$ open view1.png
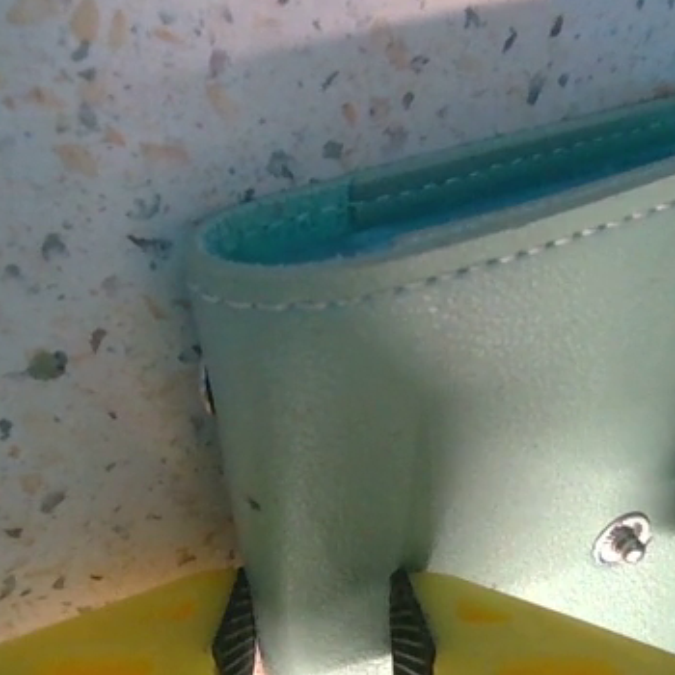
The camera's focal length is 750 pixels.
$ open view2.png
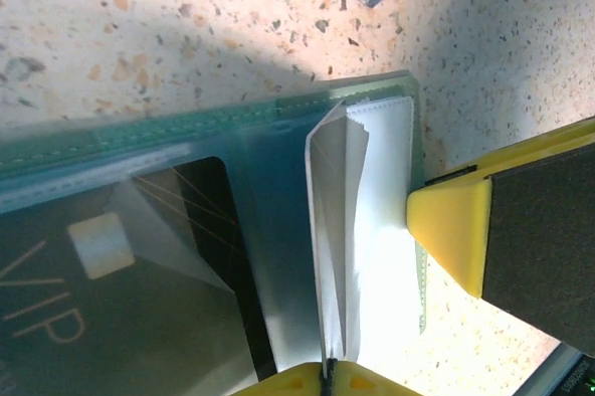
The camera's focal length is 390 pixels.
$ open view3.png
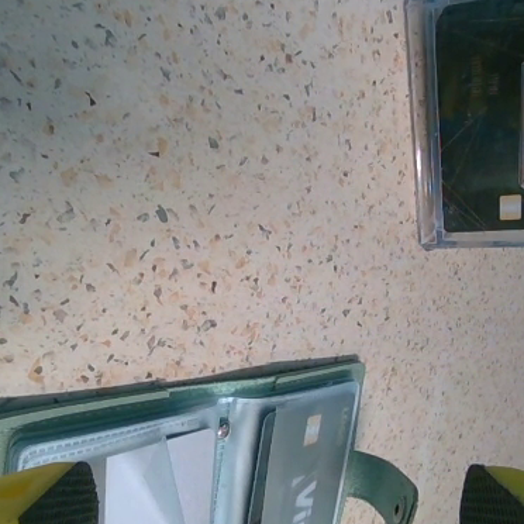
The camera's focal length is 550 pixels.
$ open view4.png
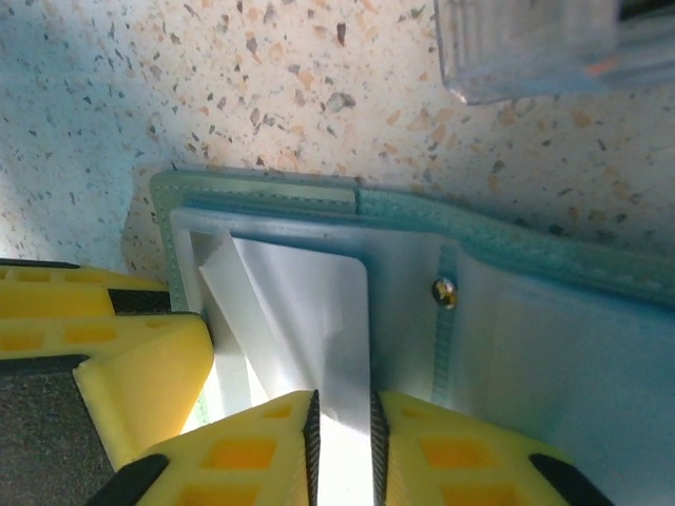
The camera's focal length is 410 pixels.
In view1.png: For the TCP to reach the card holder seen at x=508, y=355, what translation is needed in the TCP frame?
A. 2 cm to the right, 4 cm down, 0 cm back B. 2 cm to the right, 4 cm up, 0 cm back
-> B.
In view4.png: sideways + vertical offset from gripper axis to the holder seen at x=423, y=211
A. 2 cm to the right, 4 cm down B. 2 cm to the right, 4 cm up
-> B.
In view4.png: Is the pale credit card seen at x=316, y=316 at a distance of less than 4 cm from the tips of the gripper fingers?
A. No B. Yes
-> B.
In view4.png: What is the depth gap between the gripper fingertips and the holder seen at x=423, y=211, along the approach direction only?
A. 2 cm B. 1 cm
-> B.
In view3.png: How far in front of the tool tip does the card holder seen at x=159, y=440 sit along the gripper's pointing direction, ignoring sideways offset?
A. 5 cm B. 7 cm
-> A.
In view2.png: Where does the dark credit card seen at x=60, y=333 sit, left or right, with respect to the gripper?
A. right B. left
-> B.
